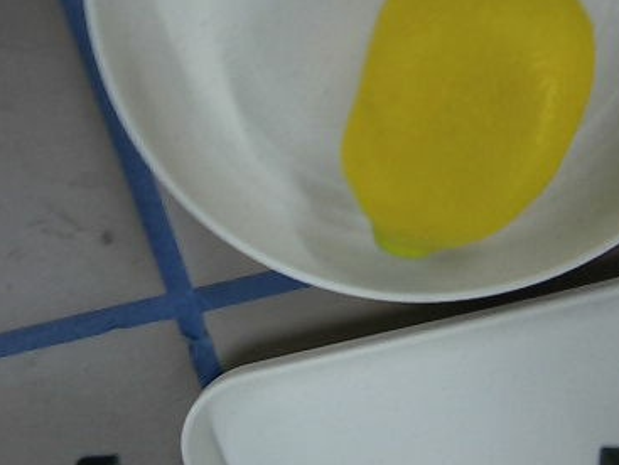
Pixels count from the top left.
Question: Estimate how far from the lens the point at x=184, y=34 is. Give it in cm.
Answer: 24.4 cm

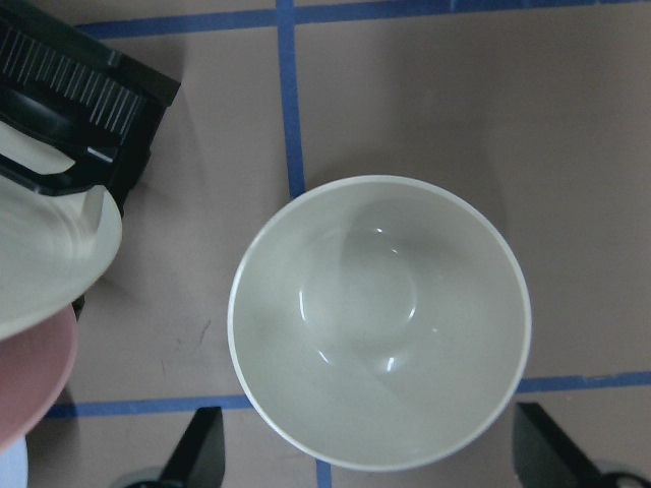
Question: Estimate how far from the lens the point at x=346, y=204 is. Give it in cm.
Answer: 25.3 cm

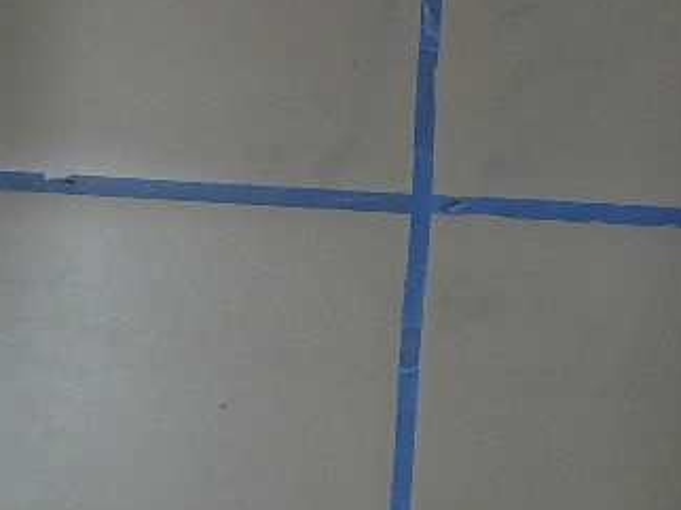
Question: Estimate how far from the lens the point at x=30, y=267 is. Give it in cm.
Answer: 49.9 cm

